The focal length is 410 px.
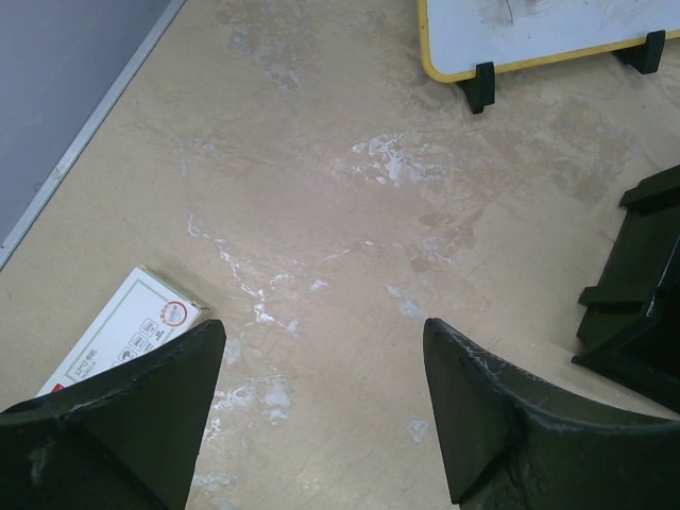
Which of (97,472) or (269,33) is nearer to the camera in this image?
(97,472)

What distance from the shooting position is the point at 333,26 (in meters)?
0.35

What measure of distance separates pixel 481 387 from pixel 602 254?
0.31 meters

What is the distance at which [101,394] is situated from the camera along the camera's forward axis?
0.258ft

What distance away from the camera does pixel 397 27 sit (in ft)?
1.16

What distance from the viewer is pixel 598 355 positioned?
0.29 metres

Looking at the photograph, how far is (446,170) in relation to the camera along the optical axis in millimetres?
340

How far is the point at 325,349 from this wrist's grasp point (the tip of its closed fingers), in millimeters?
176

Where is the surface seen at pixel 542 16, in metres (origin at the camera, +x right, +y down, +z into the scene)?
(0.151, -0.185, 0.312)

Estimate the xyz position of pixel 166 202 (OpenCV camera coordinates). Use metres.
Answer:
(-0.142, -0.045, 0.326)

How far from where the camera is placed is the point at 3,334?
30.8cm

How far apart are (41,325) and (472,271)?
0.34 meters

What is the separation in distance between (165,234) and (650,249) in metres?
0.36

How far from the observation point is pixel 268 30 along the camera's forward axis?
348 mm

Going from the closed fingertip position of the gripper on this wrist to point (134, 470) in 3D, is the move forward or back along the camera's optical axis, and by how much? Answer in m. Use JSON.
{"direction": "back", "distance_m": 0.066}

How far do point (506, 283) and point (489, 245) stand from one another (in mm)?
33

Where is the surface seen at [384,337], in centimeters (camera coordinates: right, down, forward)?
(3.0, 6.1, 32.1)

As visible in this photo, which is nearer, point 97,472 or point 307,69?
point 97,472

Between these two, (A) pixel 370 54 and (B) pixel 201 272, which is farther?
(A) pixel 370 54

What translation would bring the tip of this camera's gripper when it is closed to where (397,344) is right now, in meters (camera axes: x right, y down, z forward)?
(0.049, 0.042, 0.173)

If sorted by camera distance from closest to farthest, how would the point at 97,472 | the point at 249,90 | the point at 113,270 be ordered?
1. the point at 97,472
2. the point at 113,270
3. the point at 249,90

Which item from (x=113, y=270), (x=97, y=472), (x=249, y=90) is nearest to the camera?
(x=97, y=472)

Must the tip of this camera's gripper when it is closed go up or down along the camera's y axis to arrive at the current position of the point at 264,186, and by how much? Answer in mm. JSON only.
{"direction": "up", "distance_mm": 83}

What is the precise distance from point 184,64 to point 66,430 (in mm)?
348

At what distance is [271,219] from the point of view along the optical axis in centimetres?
32.8

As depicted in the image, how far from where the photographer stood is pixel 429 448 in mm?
313

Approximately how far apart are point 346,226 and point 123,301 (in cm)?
17.0
